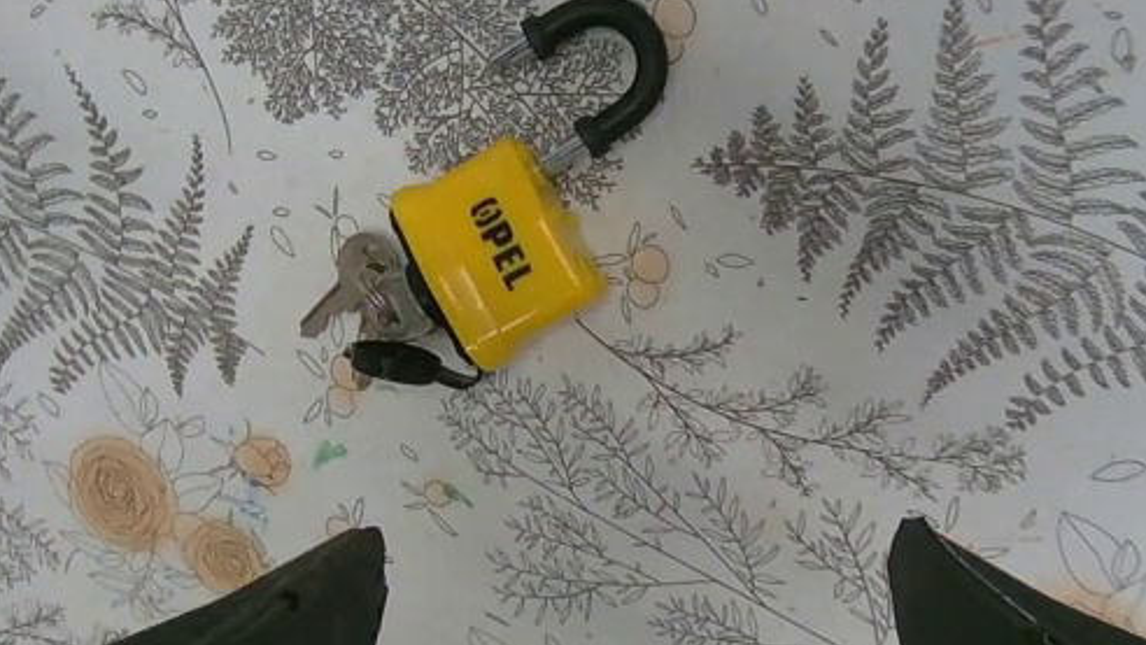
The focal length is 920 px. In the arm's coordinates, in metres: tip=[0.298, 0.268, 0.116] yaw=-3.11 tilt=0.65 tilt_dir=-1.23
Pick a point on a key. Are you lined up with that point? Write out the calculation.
Key: pixel (362, 259)
Where the gripper would land if lowered vertically: (727, 409)
Gap right in the picture ≈ -0.101 m
Gap up in the picture ≈ 0.038 m
Picture right, in the arm's axes = (cos(yaw), sin(yaw)) = (cos(-3.11), sin(-3.11)) = (-1.000, -0.032)
Picture up, in the arm's axes = (-sin(yaw), cos(yaw)) = (0.032, -1.000)
Move = gap right · picture right + gap up · picture up = -0.101 · (-1.000, -0.032) + 0.038 · (0.032, -1.000) = (0.102, -0.035) m
Target = tip + move = (0.298, 0.268) + (0.102, -0.035) = (0.400, 0.233) m
Distance to move = √(0.102² + (-0.035)²) = 0.108 m
Lined up (within 0.02 m)? 0.108 ≥ 0.02, so no
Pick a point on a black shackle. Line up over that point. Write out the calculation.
Black shackle: pixel (548, 31)
Where the gripper would land if lowered vertically: (727, 409)
Gap right in the picture ≈ -0.043 m
Gap up in the picture ≈ 0.092 m
Picture right, in the arm's axes = (cos(yaw), sin(yaw)) = (cos(-3.11), sin(-3.11)) = (-1.000, -0.032)
Picture up, in the arm's axes = (-sin(yaw), cos(yaw)) = (0.032, -1.000)
Move = gap right · picture right + gap up · picture up = -0.043 · (-1.000, -0.032) + 0.092 · (0.032, -1.000) = (0.046, -0.091) m
Target = tip + move = (0.298, 0.268) + (0.046, -0.091) = (0.344, 0.177) m
Distance to move = √(0.046² + (-0.091)²) = 0.102 m
Already lined up (within 0.02 m)? 0.102 ≥ 0.02, so no
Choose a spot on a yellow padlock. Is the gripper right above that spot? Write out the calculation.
Yellow padlock: pixel (501, 268)
Where the gripper would land if lowered vertically: (727, 409)
Gap right in the picture ≈ -0.050 m
Gap up in the picture ≈ 0.039 m
Picture right, in the arm's axes = (cos(yaw), sin(yaw)) = (cos(-3.11), sin(-3.11)) = (-1.000, -0.032)
Picture up, in the arm's axes = (-sin(yaw), cos(yaw)) = (0.032, -1.000)
Move = gap right · picture right + gap up · picture up = -0.050 · (-1.000, -0.032) + 0.039 · (0.032, -1.000) = (0.051, -0.037) m
Target = tip + move = (0.298, 0.268) + (0.051, -0.037) = (0.349, 0.231) m
Distance to move = √(0.051² + (-0.037)²) = 0.063 m
Lined up (within 0.02 m)? 0.063 ≥ 0.02, so no
